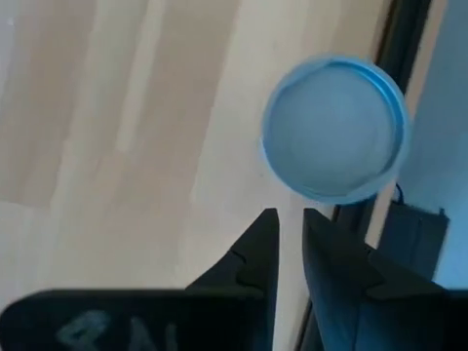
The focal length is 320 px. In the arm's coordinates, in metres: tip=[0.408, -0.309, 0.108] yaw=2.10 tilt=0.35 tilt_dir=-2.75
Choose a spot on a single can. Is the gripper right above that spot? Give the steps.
Single can: pixel (334, 129)
Spot straight below the gripper: (263, 199)
Error right in the picture ~ 0.027 m
Error up in the picture ~ 0.038 m
Picture right, in the arm's axes = (cos(yaw), sin(yaw)) = (cos(2.10), sin(2.10)) = (-0.505, 0.863)
Picture up, in the arm's axes = (-sin(yaw), cos(yaw)) = (-0.863, -0.505)
Move = error right * picture right + error up * picture up = 0.027 * (-0.505, 0.863) + 0.038 * (-0.863, -0.505) = (-0.046, 0.004) m
Goal = tip + move = (0.408, -0.309) + (-0.046, 0.004) = (0.362, -0.305) m
Length of the move = sqrt((-0.046)**2 + 0.004**2) = 0.046 m
Lined up (within 0.02 m)? 0.046 >= 0.02, so no
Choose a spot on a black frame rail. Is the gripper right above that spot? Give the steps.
Black frame rail: pixel (402, 58)
Spot straight below the gripper: (263, 199)
Error right in the picture ~ 0.088 m
Error up in the picture ~ 0.091 m
Picture right, in the arm's axes = (cos(yaw), sin(yaw)) = (cos(2.10), sin(2.10)) = (-0.505, 0.863)
Picture up, in the arm's axes = (-sin(yaw), cos(yaw)) = (-0.863, -0.505)
Move = error right * picture right + error up * picture up = 0.088 * (-0.505, 0.863) + 0.091 * (-0.863, -0.505) = (-0.123, 0.030) m
Goal = tip + move = (0.408, -0.309) + (-0.123, 0.030) = (0.285, -0.279) m
Length of the move = sqrt((-0.123)**2 + 0.030**2) = 0.127 m
Lined up (within 0.02 m)? 0.127 >= 0.02, so no
